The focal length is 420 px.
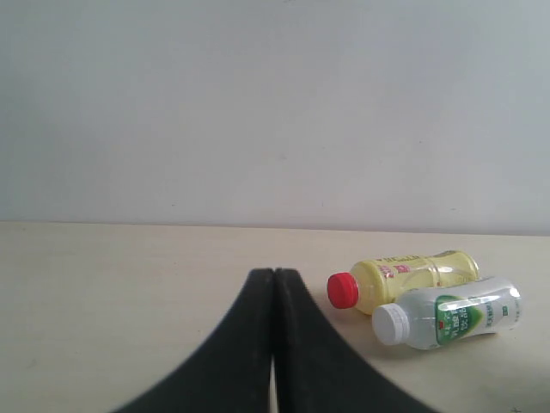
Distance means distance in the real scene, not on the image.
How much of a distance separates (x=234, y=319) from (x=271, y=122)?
1.962 feet

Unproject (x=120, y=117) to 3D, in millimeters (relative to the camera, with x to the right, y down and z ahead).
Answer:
(-227, -104, 634)

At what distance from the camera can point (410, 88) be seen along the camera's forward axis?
0.686 m

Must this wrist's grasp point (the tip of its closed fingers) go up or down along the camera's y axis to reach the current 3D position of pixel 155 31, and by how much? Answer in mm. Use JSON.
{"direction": "up", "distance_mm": 250}

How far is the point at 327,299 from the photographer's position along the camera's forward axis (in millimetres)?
538

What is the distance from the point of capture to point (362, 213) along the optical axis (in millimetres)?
756

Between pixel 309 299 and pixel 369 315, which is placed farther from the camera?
pixel 369 315

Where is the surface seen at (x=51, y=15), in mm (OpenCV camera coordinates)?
(-297, -230, 572)

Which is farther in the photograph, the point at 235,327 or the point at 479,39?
the point at 479,39

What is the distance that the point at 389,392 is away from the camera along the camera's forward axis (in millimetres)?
64

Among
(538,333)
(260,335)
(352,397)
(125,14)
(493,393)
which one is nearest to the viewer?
(352,397)

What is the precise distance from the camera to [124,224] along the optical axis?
0.683 metres

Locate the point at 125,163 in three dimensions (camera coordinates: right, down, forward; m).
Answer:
(-0.229, -0.036, 0.660)

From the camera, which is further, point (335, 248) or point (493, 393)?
point (335, 248)

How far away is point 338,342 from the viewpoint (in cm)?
8.0

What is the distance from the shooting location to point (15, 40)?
0.578m

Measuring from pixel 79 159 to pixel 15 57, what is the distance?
0.526 feet

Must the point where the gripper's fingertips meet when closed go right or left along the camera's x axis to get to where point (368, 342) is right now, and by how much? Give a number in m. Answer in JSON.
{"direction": "right", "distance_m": 0.103}

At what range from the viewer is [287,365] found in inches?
3.01

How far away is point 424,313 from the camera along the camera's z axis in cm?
43.8

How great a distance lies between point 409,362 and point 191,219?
40.5cm

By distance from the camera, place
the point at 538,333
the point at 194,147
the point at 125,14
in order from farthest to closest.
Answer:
the point at 194,147
the point at 125,14
the point at 538,333

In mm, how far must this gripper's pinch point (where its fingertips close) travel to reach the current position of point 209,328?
373

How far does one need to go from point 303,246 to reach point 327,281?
0.495 feet

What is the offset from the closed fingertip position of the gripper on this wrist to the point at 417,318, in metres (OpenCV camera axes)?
(0.146, 0.103, 0.317)

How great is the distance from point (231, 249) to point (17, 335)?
0.289 meters

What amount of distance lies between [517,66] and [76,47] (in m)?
0.682
